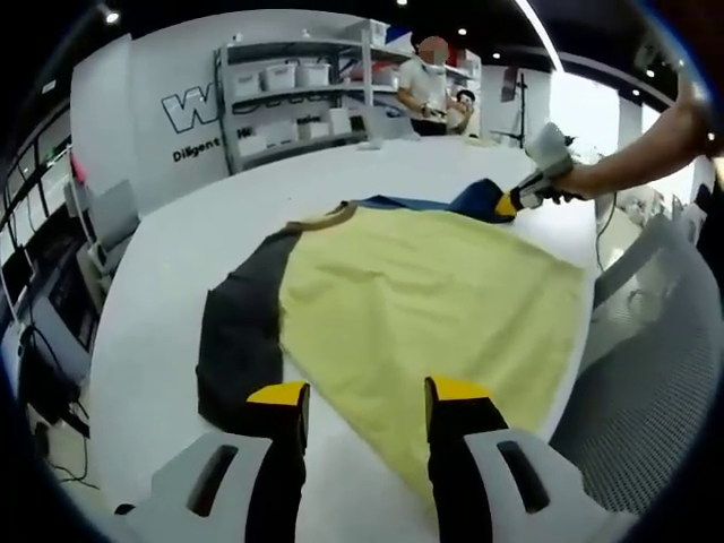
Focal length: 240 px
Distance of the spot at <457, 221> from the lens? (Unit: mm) 361mm
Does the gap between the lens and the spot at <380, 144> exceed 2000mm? no
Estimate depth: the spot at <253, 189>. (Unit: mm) 634mm
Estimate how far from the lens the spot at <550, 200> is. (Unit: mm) 494mm
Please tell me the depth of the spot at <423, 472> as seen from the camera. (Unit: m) 0.112m
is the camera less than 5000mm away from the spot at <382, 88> yes
